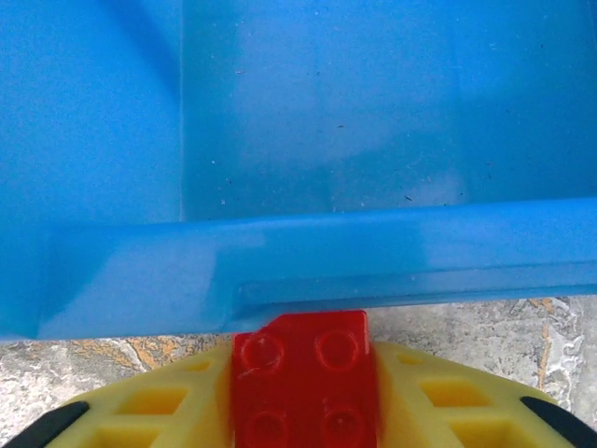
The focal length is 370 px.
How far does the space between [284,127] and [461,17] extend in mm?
64

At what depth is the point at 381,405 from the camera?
0.262 ft

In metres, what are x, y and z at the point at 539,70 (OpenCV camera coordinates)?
(0.072, -0.046, 0.108)

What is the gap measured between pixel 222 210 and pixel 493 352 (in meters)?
0.09

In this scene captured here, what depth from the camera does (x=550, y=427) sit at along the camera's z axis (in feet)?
0.18

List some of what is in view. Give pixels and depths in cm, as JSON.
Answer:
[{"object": "bright blue plastic tray", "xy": [326, 252], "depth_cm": 5.0}, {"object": "marbled counter", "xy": [466, 327], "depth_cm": 10.0}]

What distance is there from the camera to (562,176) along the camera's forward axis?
0.339 ft

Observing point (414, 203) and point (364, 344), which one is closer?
point (364, 344)

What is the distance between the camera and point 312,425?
0.08 metres

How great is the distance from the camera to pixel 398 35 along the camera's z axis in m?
0.11

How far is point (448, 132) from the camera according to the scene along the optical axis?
0.11 metres

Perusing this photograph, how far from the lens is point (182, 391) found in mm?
70

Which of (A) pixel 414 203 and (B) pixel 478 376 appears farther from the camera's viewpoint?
(A) pixel 414 203

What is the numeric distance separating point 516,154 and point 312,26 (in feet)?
0.24

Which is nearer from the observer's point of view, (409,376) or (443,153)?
(409,376)

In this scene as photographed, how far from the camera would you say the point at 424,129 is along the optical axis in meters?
0.11

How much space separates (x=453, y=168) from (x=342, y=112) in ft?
0.12

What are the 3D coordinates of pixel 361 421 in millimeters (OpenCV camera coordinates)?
(13, 42, 78)
